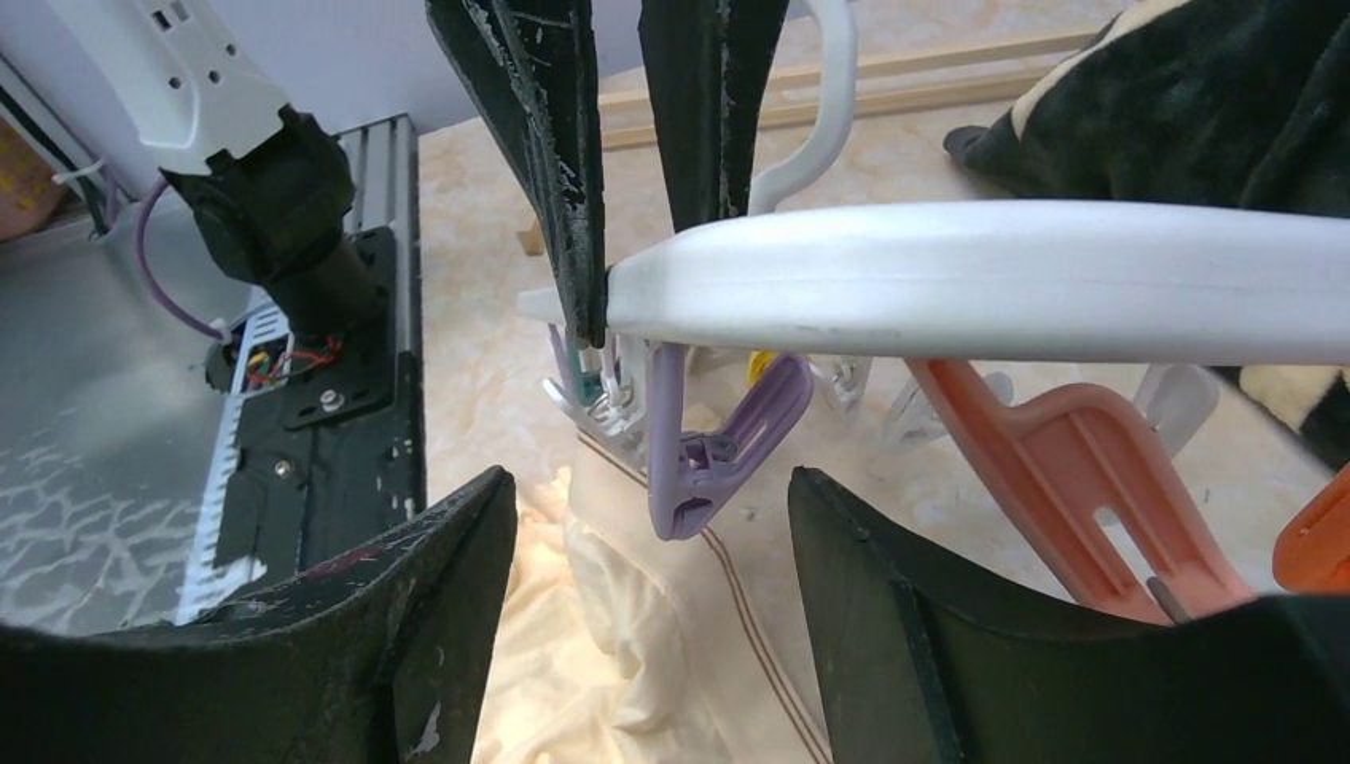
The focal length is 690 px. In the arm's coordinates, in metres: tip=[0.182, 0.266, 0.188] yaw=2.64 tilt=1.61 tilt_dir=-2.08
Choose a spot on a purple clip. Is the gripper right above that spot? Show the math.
Purple clip: at (701, 462)
Where the gripper would land: (657, 481)
Offset right in the image ≈ 0.010 m
Offset up in the image ≈ 0.005 m
Image right, in the arm's axes = (cos(yaw), sin(yaw)) = (cos(2.64), sin(2.64)) = (-0.877, 0.481)
Image up, in the arm's axes = (-sin(yaw), cos(yaw)) = (-0.481, -0.877)
Move = offset right * image right + offset up * image up = 0.010 * (-0.877, 0.481) + 0.005 * (-0.481, -0.877) = (-0.011, 0.000) m
Goal = tip + move = (0.182, 0.266) + (-0.011, 0.000) = (0.171, 0.266) m
Length of the move = sqrt((-0.011)^2 + 0.000^2) = 0.011 m
Lined up (within 0.02 m)? 0.011 < 0.02, so yes
